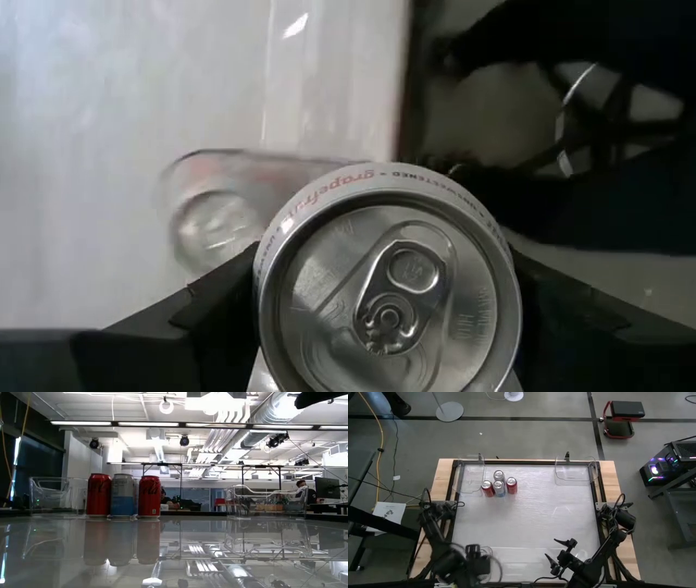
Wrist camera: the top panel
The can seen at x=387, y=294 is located 28 millimetres from the end effector's fingertips.
